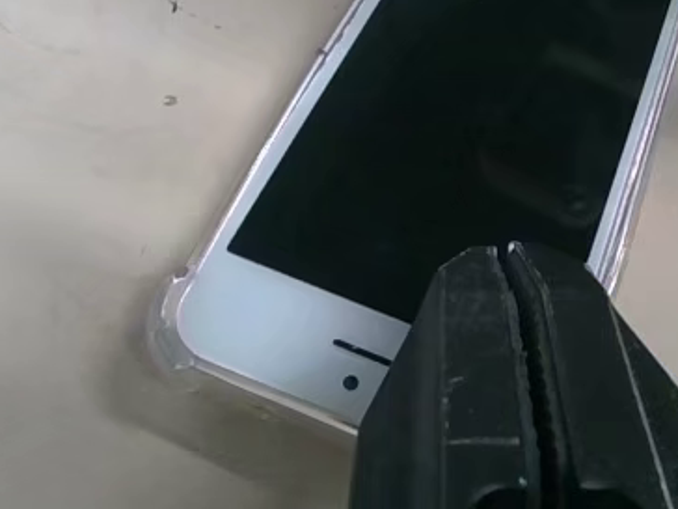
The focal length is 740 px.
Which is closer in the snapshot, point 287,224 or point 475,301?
point 475,301

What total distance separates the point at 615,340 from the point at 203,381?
0.057 meters

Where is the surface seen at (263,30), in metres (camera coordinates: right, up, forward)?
(-0.013, 0.041, 0.137)

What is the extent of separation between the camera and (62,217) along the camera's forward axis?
0.118 m

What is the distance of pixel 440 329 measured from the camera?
0.073 meters

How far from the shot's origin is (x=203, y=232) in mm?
116

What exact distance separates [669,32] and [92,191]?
108 mm

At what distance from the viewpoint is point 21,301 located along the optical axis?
0.111 m

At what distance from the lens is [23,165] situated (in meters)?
0.122

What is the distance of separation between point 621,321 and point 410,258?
44mm

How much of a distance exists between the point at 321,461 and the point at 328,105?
5.9 centimetres

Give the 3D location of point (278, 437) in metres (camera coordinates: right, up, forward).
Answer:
(-0.008, -0.025, 0.101)

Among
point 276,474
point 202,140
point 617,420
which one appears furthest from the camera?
point 202,140

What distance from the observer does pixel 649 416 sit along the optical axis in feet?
0.201

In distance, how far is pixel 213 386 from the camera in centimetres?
10.3

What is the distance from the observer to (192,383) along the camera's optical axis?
0.340ft
